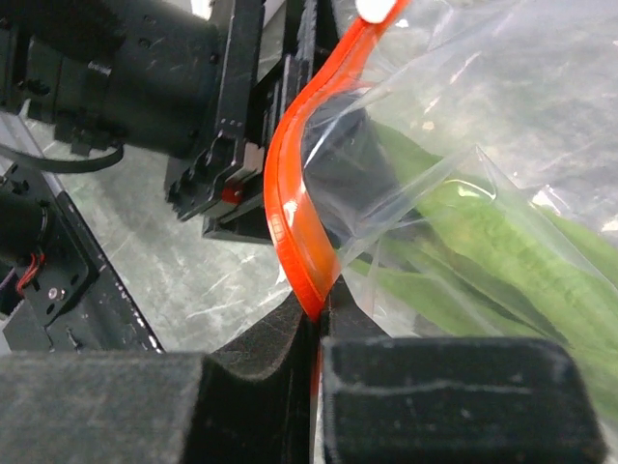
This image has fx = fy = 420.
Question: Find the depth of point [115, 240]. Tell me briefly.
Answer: The distance from the camera to point [115, 240] is 15.3 in.

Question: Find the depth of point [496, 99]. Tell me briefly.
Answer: The distance from the camera to point [496, 99] is 10.5 in.

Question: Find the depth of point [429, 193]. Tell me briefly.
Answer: The distance from the camera to point [429, 193] is 10.6 in.

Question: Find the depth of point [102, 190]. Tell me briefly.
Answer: The distance from the camera to point [102, 190] is 16.4 in.

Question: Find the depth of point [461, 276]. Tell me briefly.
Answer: The distance from the camera to point [461, 276] is 9.6 in.

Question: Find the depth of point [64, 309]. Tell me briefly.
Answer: The distance from the camera to point [64, 309] is 15.1 in.

